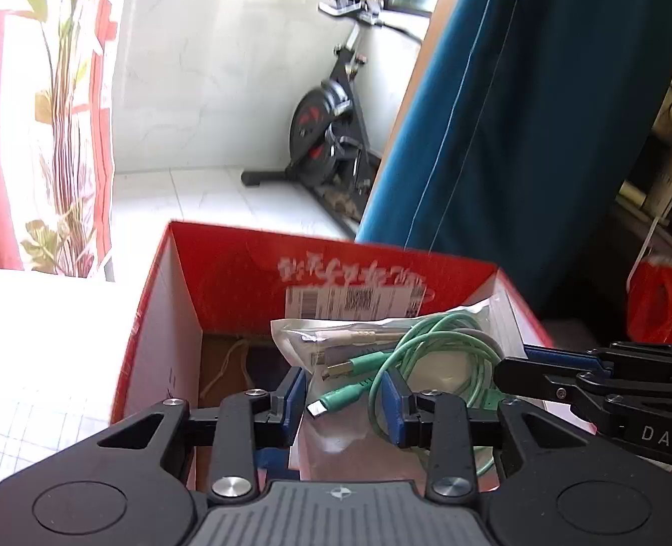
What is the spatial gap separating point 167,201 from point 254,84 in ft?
2.397

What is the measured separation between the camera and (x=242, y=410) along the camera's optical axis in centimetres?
9.0

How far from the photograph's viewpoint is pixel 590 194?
14.82 inches

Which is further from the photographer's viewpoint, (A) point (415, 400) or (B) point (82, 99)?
(B) point (82, 99)

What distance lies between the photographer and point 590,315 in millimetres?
568

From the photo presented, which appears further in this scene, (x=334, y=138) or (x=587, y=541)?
(x=334, y=138)

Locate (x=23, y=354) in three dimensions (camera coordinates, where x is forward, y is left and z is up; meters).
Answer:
(0.260, 0.300, -0.073)

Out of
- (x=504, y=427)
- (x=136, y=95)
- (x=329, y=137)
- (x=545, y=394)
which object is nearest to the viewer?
(x=504, y=427)

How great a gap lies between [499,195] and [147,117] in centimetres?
167.9

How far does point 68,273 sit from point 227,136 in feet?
4.470

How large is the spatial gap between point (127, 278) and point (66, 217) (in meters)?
0.516

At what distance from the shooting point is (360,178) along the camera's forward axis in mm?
1377

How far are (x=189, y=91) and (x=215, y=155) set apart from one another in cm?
38.2

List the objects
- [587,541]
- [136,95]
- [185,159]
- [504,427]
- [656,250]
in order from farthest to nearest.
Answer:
1. [185,159]
2. [136,95]
3. [656,250]
4. [504,427]
5. [587,541]

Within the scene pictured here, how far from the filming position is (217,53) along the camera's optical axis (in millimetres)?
1484

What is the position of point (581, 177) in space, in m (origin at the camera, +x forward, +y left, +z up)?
(0.365, -0.288, 0.116)

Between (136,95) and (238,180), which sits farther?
(238,180)

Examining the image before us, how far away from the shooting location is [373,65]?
1421 millimetres

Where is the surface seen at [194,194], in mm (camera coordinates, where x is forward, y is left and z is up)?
(1575, 634, 355)

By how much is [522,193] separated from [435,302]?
17.1 cm

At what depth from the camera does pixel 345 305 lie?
0.339 meters

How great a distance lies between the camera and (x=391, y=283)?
0.336 m

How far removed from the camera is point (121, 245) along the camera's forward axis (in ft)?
3.868
